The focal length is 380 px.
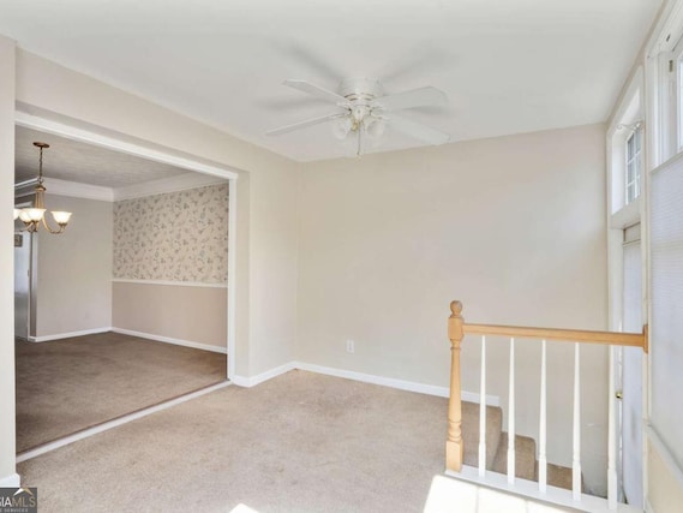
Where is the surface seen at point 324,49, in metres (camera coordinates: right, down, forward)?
(-0.09, -1.10, 2.03)

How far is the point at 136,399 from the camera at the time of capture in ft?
10.8

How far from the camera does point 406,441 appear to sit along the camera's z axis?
2.63 m

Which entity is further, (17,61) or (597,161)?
(597,161)

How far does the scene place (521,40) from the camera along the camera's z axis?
75.1 inches

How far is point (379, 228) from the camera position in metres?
3.83

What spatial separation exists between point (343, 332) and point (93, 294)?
175 inches

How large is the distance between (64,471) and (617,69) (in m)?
3.93

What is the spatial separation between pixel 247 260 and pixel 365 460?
2110mm

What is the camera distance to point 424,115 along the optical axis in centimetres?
291

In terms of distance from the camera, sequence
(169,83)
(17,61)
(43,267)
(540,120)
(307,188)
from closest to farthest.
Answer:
(17,61) < (169,83) < (540,120) < (307,188) < (43,267)

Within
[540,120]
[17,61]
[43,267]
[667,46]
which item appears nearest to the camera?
[667,46]

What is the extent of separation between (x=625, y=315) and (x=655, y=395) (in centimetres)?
113

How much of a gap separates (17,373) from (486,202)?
5.01 meters

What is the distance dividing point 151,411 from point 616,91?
4046mm

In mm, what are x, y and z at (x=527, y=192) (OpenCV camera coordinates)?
(1564, -534, 3189)

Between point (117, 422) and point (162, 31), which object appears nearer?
point (162, 31)

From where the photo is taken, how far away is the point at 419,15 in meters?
1.73

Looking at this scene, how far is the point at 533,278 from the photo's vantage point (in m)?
3.16

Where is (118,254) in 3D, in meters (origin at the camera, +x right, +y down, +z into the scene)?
(-3.62, -0.04, 6.20)

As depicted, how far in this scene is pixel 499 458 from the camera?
281cm

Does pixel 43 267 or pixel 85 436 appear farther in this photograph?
pixel 43 267

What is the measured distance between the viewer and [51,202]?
18.2 ft
